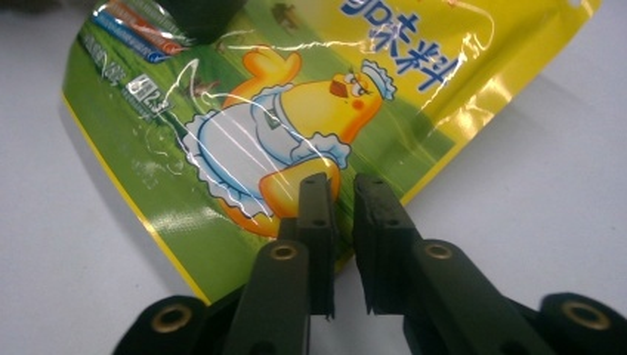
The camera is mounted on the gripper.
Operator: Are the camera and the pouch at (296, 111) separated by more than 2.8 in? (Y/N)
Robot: Y
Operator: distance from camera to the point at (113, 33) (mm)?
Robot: Close to 109 mm.
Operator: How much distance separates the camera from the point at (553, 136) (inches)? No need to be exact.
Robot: The camera is 6 in from the point at (553, 136).
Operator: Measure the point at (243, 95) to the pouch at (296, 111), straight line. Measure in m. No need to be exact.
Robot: It comes to 0.02 m.
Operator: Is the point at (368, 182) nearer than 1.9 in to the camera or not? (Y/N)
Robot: N
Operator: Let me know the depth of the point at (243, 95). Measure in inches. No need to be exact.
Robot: Close to 4 in.
